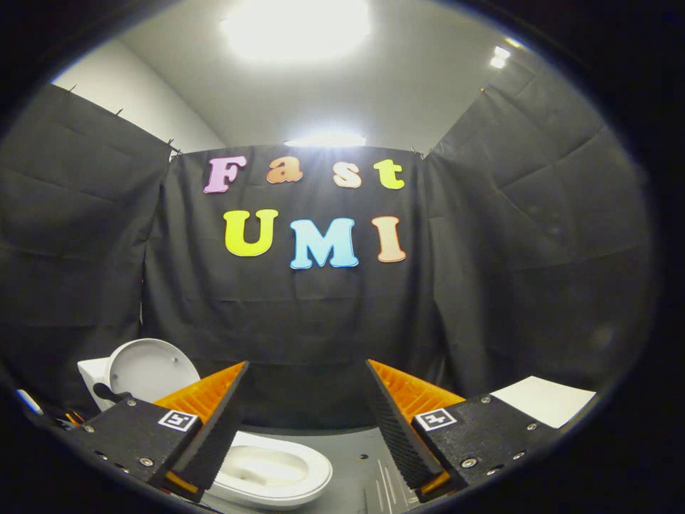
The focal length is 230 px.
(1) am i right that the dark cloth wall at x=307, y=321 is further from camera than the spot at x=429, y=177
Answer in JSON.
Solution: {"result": false}
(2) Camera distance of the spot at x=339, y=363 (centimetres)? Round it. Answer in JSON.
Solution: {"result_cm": 99}
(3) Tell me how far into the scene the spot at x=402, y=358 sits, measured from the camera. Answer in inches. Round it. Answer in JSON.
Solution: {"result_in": 40}
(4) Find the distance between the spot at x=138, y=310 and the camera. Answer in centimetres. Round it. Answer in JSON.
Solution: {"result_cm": 86}
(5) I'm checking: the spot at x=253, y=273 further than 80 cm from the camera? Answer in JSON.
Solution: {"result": true}
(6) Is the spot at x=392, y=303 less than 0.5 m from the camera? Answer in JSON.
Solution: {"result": false}
